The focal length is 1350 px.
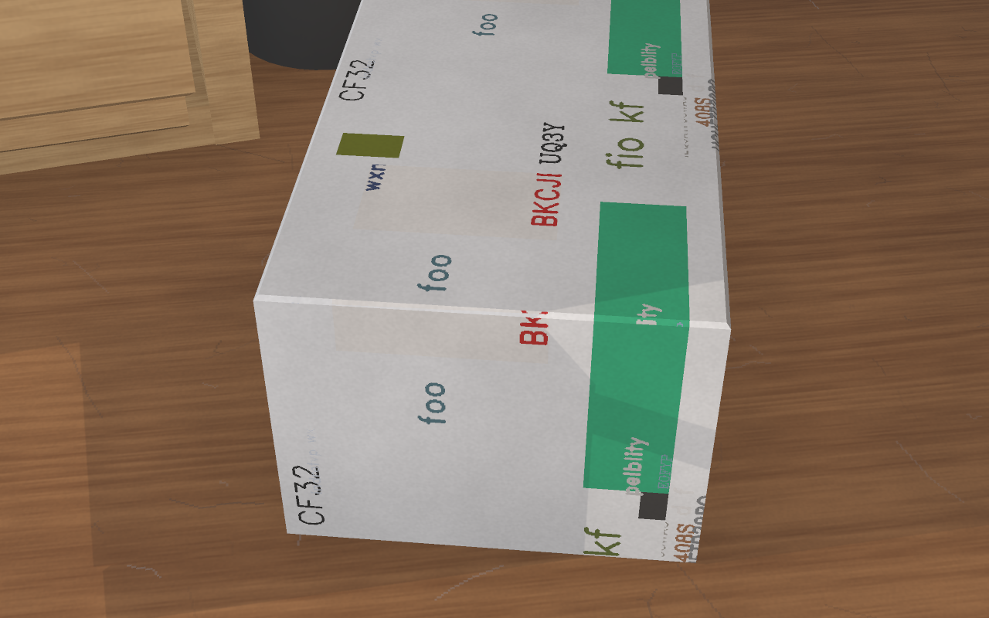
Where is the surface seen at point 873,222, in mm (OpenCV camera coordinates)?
(100, -23, 355)

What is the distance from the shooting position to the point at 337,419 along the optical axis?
249mm

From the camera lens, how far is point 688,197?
0.838 feet

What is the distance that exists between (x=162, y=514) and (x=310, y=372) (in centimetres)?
5.8

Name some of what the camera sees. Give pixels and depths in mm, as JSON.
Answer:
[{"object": "box", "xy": [504, 282], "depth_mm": 235}]

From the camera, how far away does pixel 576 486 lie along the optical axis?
25.5 cm

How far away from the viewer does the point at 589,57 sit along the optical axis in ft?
0.972

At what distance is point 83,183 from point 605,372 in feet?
0.630

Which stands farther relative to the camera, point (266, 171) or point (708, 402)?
point (266, 171)

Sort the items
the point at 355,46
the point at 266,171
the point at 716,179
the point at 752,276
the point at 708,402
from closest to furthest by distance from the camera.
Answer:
the point at 708,402 < the point at 716,179 < the point at 355,46 < the point at 752,276 < the point at 266,171

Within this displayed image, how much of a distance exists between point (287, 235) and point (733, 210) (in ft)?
0.500

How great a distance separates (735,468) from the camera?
0.287 m

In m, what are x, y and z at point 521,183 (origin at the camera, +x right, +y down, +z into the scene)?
(0.005, -0.024, 0.259)

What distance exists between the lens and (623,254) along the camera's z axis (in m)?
0.242

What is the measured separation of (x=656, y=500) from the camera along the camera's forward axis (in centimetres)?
25.5

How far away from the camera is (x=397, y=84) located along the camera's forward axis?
0.942 feet

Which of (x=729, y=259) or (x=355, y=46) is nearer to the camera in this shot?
(x=355, y=46)

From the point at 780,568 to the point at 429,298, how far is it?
0.092 metres
